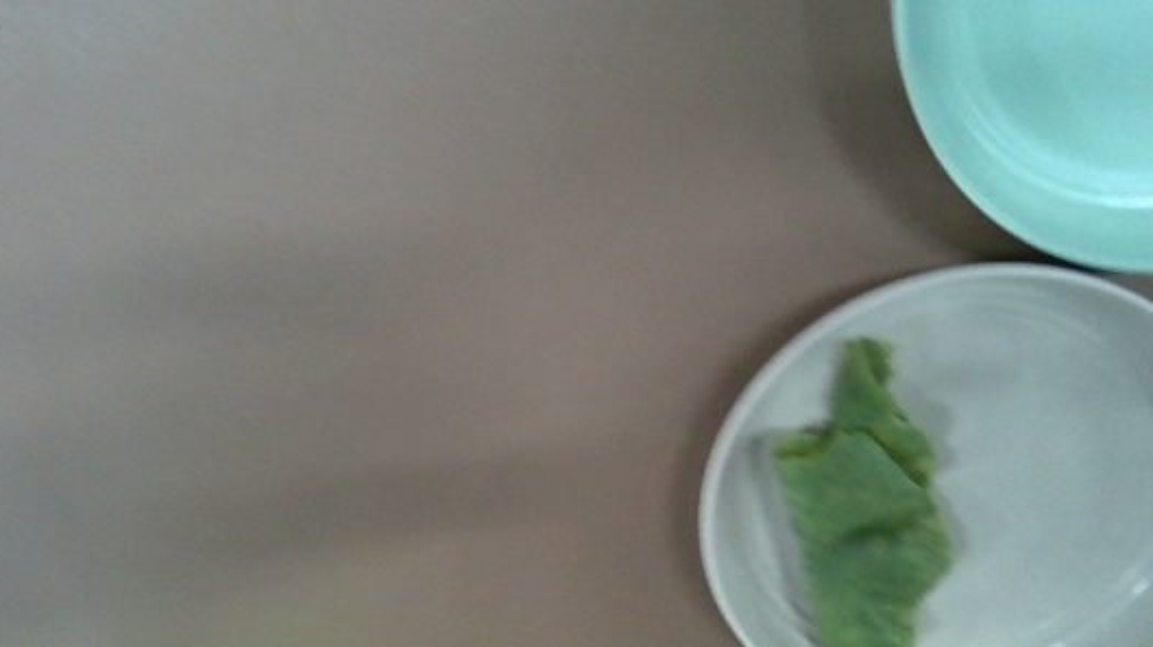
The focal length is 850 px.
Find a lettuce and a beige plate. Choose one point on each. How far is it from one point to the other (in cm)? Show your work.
Lettuce: pixel (859, 547), depth ≈ 32.9 cm
Beige plate: pixel (1110, 493), depth ≈ 32.8 cm
Difference across the image ≈ 10.1 cm
Depth difference = 32.9 - 32.8 = 0.1 cm
Straight-line distance = √(difference across the image² + depth difference²) = √(10.1² + 0.1²) = 10.1 cm
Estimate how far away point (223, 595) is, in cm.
39.5
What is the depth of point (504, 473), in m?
0.35
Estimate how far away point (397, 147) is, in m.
0.30
